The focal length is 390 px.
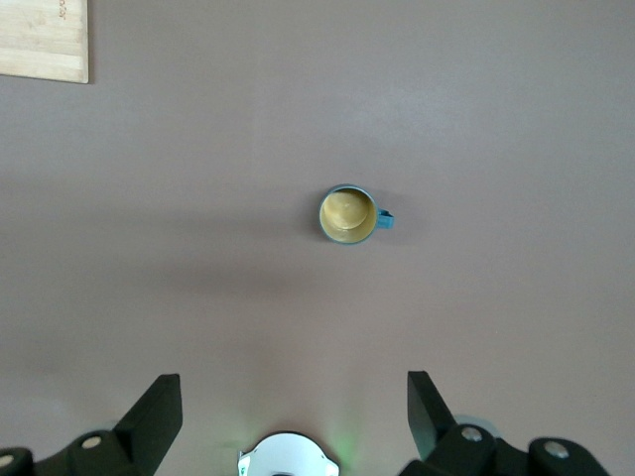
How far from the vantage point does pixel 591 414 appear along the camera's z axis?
0.677m

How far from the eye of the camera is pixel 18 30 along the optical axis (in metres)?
0.576

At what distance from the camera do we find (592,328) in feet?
2.110

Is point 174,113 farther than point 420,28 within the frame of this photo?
Yes

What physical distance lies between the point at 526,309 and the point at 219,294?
521 millimetres

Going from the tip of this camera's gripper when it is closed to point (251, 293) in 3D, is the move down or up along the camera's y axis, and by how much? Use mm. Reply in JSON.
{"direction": "down", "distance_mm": 32}

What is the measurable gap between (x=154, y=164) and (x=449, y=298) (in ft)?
1.757

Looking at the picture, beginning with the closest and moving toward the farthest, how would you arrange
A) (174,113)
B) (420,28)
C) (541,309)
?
(420,28), (174,113), (541,309)

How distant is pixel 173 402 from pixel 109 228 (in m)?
0.591

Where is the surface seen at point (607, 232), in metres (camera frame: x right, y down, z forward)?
(0.460, -0.011, 0.608)

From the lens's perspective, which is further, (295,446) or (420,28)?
(295,446)

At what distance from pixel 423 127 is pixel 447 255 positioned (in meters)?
0.209

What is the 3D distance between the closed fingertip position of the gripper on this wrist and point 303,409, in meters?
0.596

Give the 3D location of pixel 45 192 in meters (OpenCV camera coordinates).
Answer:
(-0.460, -0.078, 0.637)

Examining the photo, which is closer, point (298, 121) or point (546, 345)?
point (298, 121)

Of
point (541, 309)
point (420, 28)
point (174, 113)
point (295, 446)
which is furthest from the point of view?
point (295, 446)

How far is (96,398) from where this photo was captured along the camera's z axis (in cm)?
72.1

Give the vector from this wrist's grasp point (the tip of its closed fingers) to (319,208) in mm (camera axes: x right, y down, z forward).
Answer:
(11, -109, 446)

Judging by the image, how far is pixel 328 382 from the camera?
2.261 feet

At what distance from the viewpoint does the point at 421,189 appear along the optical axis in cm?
60.8

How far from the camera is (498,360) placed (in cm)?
66.4

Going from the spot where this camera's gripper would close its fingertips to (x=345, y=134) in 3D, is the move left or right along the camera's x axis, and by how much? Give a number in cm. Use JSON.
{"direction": "right", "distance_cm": 5.1}

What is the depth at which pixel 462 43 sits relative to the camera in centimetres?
55.9

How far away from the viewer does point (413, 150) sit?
0.596 m

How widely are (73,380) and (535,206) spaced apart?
871 mm

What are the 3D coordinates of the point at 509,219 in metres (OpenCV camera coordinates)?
(0.303, -0.032, 0.611)

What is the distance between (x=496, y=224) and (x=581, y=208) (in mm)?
134
